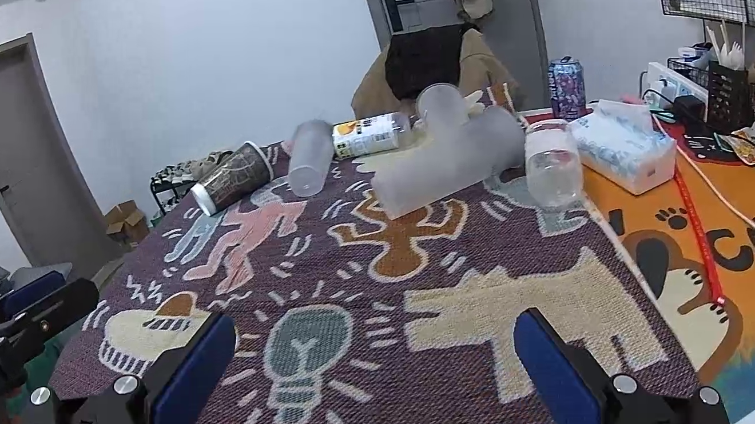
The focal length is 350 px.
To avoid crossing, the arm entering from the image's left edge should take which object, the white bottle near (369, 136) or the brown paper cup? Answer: the brown paper cup
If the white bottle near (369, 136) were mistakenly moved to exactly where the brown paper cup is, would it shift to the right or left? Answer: left
